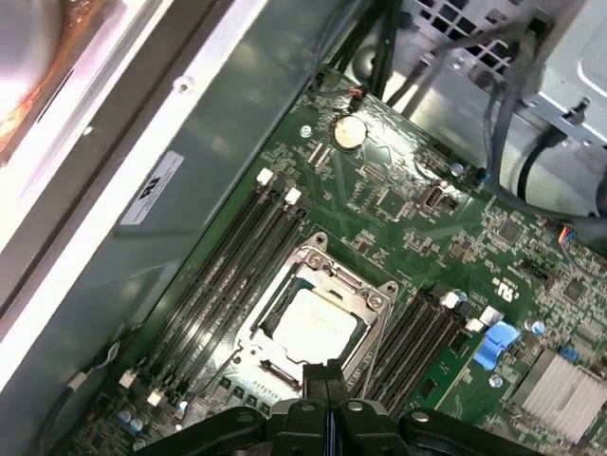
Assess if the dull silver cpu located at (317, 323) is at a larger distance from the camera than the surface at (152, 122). yes
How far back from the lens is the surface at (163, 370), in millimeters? Depth: 237mm.
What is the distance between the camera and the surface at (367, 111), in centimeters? Looks like 24.2cm.
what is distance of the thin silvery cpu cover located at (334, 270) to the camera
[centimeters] The thin silvery cpu cover located at (334, 270) sits about 23.6cm away.
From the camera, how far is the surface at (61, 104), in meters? Maybe 0.258m.
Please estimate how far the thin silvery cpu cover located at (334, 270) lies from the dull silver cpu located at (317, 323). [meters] About 0.034m, straight-line.
